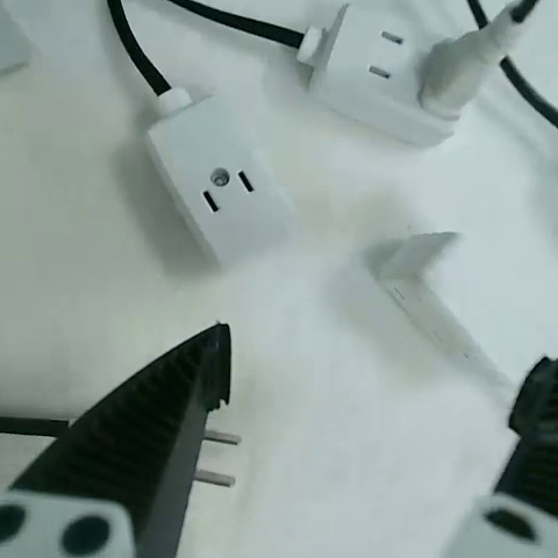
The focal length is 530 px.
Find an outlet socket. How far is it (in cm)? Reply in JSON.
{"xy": [220, 192], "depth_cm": 15.8}
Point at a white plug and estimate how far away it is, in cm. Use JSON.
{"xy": [459, 58], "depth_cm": 15.4}
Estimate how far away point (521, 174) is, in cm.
18.0
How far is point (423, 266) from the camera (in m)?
0.15
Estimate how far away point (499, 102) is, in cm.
18.3
